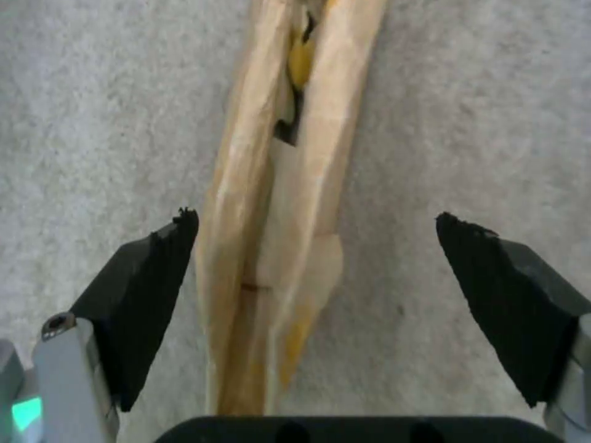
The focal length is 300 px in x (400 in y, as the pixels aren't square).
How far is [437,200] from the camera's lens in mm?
150

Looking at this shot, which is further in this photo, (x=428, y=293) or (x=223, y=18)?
(x=223, y=18)

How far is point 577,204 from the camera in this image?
14.2cm

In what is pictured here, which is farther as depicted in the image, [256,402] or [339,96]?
[256,402]

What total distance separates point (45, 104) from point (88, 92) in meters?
0.03

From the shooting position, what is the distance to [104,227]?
0.17 meters

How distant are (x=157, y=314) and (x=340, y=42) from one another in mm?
96

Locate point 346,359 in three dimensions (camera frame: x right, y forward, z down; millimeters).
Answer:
(25, 147, 50)

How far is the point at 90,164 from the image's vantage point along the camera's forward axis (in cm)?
17.6

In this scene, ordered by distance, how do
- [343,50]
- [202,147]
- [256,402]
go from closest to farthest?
[343,50], [256,402], [202,147]

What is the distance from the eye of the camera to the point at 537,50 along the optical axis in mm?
152

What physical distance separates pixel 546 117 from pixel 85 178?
0.25m

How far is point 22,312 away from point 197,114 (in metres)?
0.13

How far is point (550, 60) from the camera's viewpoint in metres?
0.15

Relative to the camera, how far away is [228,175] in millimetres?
130

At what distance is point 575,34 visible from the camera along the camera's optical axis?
0.493ft

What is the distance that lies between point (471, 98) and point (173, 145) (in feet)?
0.53

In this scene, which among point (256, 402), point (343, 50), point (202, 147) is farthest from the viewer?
point (202, 147)

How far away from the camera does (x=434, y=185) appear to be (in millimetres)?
151

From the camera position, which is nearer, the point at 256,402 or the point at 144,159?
the point at 256,402

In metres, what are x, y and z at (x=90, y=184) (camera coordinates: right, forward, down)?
(-0.122, 0.174, -0.017)

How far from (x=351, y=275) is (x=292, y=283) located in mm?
36

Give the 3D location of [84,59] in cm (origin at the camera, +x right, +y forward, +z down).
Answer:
(-13.2, 18.4, -7.6)
